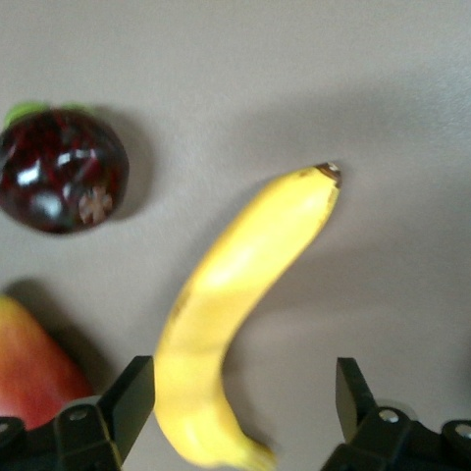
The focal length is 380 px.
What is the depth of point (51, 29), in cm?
19.6
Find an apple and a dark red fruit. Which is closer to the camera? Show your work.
Apple: pixel (11, 370), depth ≈ 18.8 cm
Dark red fruit: pixel (56, 167), depth ≈ 16.2 cm
Compare the depths: 16.2 < 18.8
Closer to the camera: dark red fruit
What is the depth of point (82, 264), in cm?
22.2
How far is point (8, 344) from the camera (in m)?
0.192
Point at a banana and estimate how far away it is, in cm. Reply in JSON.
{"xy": [279, 223], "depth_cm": 18.0}
